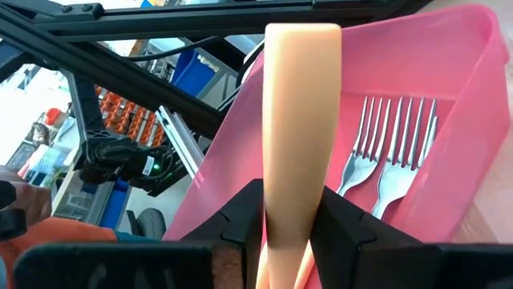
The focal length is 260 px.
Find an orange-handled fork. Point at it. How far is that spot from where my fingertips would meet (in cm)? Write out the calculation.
Where the fingertips would meet: at (284, 190), depth ≈ 10.9 cm
Orange-handled fork: at (302, 120), depth ≈ 6.8 cm
Forward = object depth - fingertip depth = 6.8 - 10.9 = -4.1 cm
Right of the fingertips ≈ 0.1 cm
Down from the fingertips ≈ -2.5 cm
Distance = √(forward² + right² + down²) = √((-4.1)² + 0.1² + (-2.5)²) = 4.8 cm
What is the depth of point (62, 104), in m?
2.589
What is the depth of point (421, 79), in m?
0.154
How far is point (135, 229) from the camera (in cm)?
126.5
